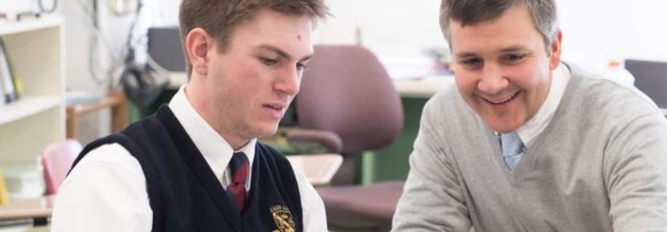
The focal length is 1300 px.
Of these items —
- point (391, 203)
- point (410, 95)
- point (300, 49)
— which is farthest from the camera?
point (410, 95)

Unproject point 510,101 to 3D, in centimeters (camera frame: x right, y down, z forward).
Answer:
(27, -2, 200)

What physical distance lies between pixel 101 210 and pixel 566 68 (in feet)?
3.06

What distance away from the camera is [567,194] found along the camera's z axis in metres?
2.04

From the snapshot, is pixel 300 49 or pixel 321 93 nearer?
pixel 300 49

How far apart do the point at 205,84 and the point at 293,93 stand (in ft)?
0.38

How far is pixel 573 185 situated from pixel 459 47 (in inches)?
11.5

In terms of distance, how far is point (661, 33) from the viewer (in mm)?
5871

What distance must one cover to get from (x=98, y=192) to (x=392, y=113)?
11.8 feet

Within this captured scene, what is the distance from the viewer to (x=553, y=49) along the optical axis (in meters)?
2.02

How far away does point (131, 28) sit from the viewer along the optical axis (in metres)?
6.08

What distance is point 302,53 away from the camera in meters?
1.67

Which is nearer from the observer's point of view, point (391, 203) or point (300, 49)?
point (300, 49)

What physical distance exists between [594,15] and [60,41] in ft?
8.04

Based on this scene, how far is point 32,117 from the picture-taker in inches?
192

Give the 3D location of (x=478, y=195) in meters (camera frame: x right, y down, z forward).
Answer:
(0.24, 0.13, 2.16)

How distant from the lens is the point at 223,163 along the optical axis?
167cm

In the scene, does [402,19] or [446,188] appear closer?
[446,188]

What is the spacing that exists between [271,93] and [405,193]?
632 mm

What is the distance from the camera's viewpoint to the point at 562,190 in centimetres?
205

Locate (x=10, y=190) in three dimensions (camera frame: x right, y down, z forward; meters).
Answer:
(-1.10, 0.25, 4.46)

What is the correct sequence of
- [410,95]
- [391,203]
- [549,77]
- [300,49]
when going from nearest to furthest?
[300,49]
[549,77]
[391,203]
[410,95]

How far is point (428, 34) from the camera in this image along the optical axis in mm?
6035
